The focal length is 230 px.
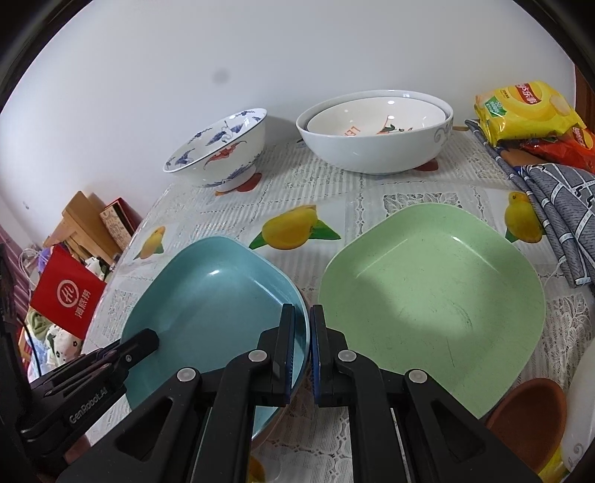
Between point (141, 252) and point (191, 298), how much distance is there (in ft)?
0.757

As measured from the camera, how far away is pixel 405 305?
14.7 cm

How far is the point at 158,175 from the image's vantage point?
1.588ft

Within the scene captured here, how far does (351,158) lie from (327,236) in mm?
82

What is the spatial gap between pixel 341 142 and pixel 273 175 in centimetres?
14.1

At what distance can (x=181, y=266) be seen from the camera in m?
0.163

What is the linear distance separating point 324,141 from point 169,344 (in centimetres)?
22.8

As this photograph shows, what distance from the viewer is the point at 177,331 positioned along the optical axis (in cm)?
15.2

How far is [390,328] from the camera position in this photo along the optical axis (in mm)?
141

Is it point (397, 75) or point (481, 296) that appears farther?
point (397, 75)

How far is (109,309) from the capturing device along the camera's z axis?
252 millimetres

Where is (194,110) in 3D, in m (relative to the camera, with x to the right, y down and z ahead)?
(-0.211, -0.280, 0.349)

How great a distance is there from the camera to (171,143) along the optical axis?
41.3cm

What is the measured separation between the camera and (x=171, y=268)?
15.9 centimetres

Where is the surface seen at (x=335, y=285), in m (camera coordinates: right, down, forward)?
(0.023, 0.022, 0.155)

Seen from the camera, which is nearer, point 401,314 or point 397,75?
point 401,314

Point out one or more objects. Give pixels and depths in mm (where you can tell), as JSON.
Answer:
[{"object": "grey checked cloth", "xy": [557, 212]}, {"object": "green square plate", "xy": [430, 294], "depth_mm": 145}, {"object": "small brown dish", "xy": [527, 420]}]

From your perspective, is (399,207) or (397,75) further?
(397,75)
